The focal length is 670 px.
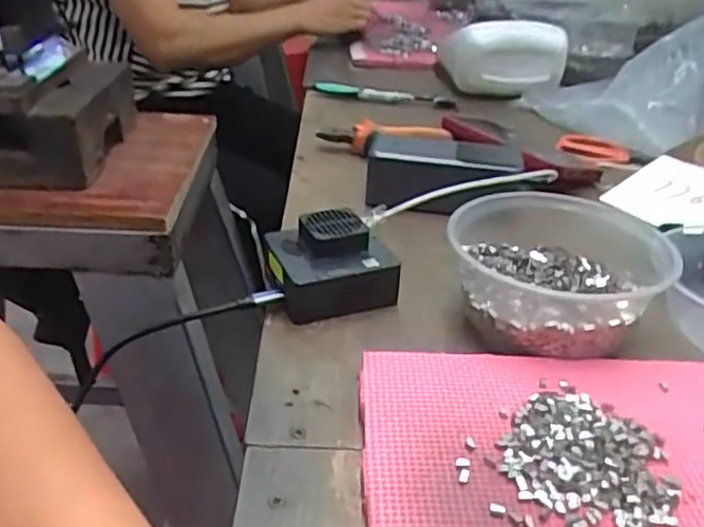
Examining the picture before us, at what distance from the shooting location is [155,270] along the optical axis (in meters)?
0.666

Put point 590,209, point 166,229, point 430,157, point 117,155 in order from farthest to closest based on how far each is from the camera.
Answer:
point 117,155 > point 166,229 > point 430,157 > point 590,209

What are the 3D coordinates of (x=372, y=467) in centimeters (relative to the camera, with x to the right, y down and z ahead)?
(1.0, 9.8, 32.3)

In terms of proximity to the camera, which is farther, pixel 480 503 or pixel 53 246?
pixel 53 246

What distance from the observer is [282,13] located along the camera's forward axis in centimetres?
109.3

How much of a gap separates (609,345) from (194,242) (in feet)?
2.328

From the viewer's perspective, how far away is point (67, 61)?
744 millimetres

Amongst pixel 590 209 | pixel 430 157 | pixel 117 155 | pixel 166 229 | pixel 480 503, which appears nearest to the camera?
pixel 480 503

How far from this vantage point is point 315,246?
0.455 metres

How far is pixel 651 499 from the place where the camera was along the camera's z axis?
0.307 m

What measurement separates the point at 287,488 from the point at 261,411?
2.23 inches

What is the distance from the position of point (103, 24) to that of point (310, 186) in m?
0.611

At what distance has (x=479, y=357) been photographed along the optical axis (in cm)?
39.7

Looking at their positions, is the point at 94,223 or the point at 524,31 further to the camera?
the point at 524,31

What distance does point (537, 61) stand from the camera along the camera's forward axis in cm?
90.4

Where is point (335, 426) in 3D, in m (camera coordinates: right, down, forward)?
(-0.009, 0.088, 0.361)

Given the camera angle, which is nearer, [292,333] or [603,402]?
[603,402]

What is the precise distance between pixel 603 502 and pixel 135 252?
0.495 meters

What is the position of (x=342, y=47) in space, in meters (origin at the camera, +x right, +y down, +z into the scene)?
(-0.016, -0.367, 1.141)

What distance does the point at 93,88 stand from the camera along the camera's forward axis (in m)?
0.732

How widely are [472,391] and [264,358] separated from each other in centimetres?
13.0

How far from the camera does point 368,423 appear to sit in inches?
13.73

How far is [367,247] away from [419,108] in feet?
1.480
